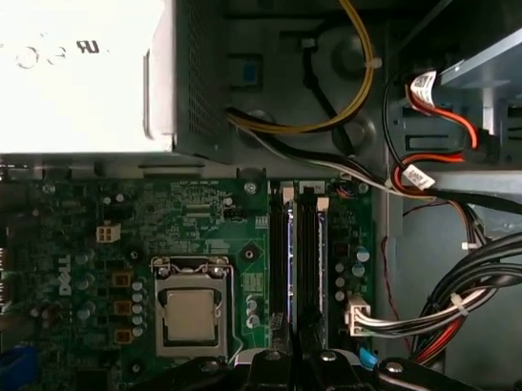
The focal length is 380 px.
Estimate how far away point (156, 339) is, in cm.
24.5
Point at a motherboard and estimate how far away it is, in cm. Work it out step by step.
Pixel: (144, 275)
Edge pixels: (17, 294), (372, 283)
Apparent span = √((372 - 17)² + (294 - 283)²) = 355 px
Physical span ≈ 23.3 cm
Depth = focal length × physical span / apparent span = 380 × 23.3 / 355 = 24.9 cm
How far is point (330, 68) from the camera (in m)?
0.255
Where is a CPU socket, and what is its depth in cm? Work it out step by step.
Pixel: (191, 284)
Edge pixels: (156, 307), (228, 307)
Apparent span = 228 - 156 = 72 px
Physical span ≈ 4.6 cm
Depth = focal length × physical span / apparent span = 380 × 4.6 / 72 = 24.3 cm
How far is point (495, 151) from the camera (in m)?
0.172
